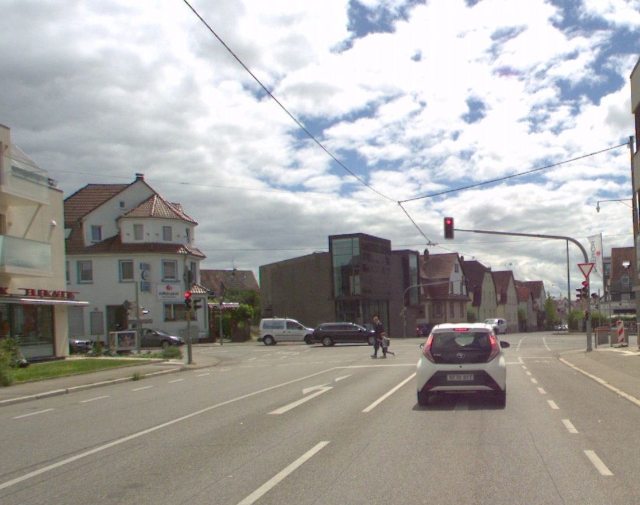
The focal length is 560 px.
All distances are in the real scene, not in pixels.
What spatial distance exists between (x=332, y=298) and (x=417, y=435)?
47.5 m

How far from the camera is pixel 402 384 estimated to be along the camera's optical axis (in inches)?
517

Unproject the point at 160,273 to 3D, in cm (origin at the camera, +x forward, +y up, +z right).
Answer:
(5059, -188, -1169)

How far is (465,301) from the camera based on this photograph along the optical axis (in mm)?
75619

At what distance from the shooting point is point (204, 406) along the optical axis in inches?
470

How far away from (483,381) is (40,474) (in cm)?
596

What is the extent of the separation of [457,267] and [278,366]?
54.4 meters

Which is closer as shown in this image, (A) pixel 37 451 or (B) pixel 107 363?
(A) pixel 37 451

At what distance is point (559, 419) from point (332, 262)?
4788 cm

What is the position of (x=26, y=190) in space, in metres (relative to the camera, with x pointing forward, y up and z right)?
(27.53, 2.23, -11.00)

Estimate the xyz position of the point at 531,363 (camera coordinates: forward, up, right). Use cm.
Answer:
(1795, -373, 722)

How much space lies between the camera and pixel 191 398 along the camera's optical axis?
1341cm

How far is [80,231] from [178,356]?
26.6 m

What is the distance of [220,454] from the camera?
7.02 m

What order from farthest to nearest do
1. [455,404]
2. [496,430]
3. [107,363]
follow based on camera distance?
[107,363] > [455,404] > [496,430]

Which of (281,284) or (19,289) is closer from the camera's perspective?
(19,289)

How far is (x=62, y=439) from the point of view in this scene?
909 cm

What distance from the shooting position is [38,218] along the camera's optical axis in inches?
1103

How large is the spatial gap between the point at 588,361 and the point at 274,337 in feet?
85.8

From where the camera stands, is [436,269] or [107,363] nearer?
[107,363]

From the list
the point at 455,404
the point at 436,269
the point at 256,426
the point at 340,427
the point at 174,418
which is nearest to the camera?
the point at 340,427

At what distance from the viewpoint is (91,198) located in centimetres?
5526

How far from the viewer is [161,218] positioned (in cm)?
5117
